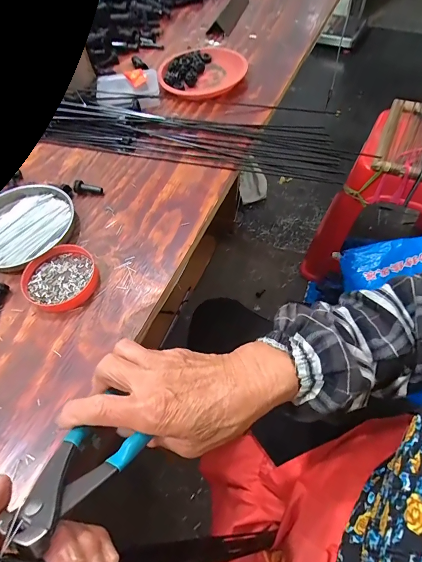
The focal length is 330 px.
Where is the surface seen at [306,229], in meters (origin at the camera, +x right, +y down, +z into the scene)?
(0.396, -0.213, 1.385)

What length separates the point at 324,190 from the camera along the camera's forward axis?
54.74 inches

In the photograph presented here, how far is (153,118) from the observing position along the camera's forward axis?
1.702 feet

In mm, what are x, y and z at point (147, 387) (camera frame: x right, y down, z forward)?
(-45, 77, 240)

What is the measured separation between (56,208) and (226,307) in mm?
326

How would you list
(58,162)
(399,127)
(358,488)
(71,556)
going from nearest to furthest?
1. (71,556)
2. (358,488)
3. (58,162)
4. (399,127)

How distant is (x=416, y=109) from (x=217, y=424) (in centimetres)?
104.4

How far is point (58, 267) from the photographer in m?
0.390

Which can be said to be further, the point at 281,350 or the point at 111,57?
the point at 111,57

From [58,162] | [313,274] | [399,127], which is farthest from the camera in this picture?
[313,274]

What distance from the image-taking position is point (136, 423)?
227 millimetres

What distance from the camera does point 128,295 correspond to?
0.367 m

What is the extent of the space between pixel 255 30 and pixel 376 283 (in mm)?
626

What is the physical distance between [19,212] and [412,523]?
0.511 meters

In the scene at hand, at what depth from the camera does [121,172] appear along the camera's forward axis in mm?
480

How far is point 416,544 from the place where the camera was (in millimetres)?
186

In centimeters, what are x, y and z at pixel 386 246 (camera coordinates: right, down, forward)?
(44.3, -8.8, 84.2)

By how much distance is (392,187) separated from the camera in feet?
2.764

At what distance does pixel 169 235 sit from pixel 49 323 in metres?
0.169

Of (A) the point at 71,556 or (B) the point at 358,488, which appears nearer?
(A) the point at 71,556

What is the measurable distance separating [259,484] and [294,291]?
2.725 ft

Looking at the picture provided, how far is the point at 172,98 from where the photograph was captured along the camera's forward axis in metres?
0.563

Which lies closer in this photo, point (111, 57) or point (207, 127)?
point (207, 127)
